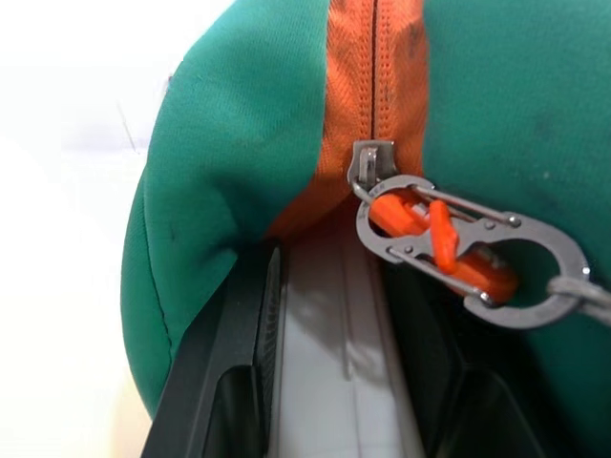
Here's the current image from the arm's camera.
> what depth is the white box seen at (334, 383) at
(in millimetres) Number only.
67
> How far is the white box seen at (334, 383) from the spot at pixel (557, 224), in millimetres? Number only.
45
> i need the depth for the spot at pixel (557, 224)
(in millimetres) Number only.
57
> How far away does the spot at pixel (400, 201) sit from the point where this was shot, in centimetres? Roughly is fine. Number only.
7
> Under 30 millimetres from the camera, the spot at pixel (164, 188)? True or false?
False
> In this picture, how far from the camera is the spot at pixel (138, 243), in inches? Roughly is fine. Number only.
3
